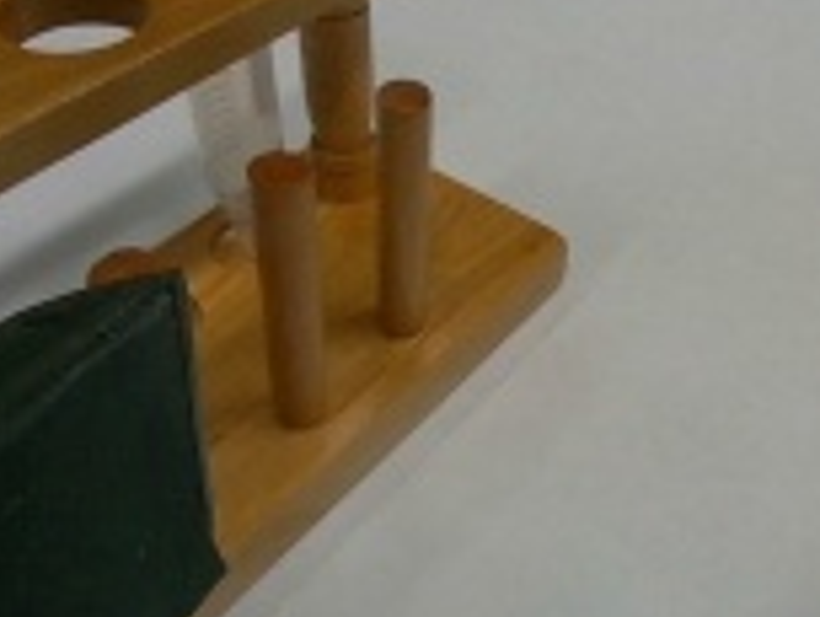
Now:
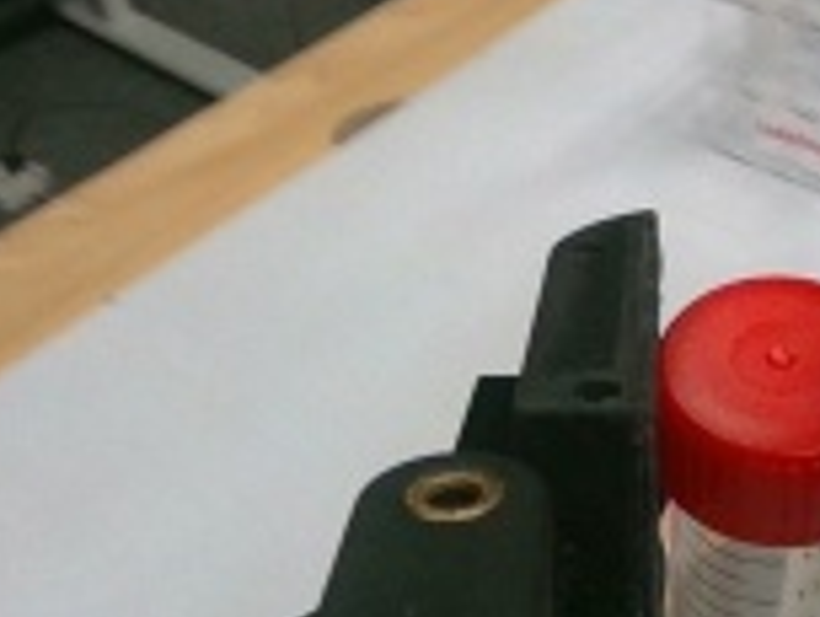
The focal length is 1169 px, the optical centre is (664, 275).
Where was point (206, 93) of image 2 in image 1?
out of view
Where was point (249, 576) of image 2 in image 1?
out of view
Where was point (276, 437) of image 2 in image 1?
out of view
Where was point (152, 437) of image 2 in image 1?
out of view
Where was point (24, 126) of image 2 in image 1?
out of view
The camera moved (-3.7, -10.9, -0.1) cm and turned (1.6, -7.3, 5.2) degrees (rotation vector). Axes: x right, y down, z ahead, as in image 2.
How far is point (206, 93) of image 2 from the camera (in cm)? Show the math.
In image 1: out of view, so can't triangulate
Depth by eye ≈ 163.5 cm
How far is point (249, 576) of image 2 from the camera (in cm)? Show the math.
In image 1: out of view, so can't triangulate
Depth by eye ≈ 32.4 cm
